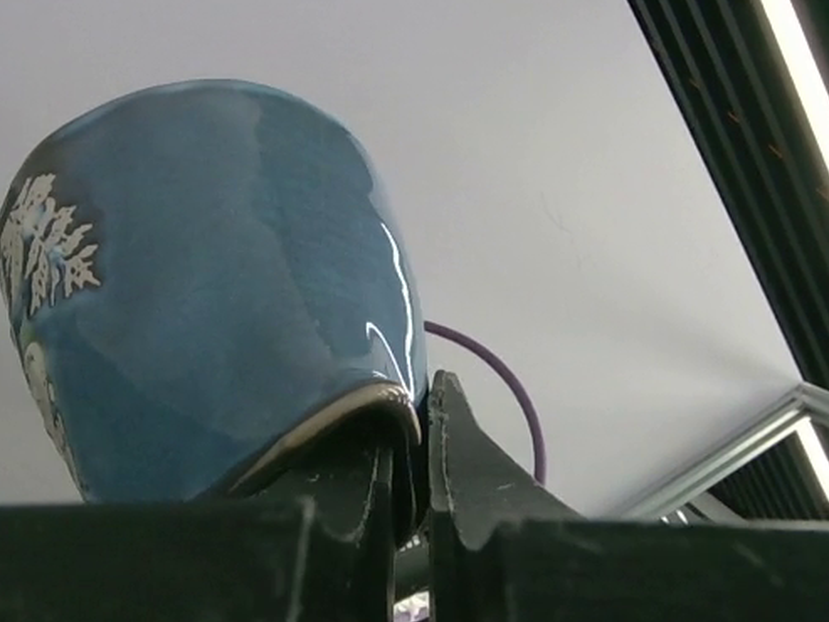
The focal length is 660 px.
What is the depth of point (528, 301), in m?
0.791
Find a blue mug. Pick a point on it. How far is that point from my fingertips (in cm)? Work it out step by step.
Where the fingertips would meet: pixel (411, 385), depth ~ 14.9 cm
Blue mug: pixel (209, 291), depth ~ 11.4 cm
Forward = object depth - fingertip depth = 11.4 - 14.9 = -3.5 cm
Right of the fingertips ~ -3.5 cm
Down from the fingertips ~ -2.1 cm
Distance = sqrt(forward**2 + right**2 + down**2) = sqrt((-3.5)**2 + (-3.5)**2 + (-2.1)**2) = 5.4 cm
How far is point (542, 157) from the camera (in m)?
0.761
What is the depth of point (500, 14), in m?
0.725
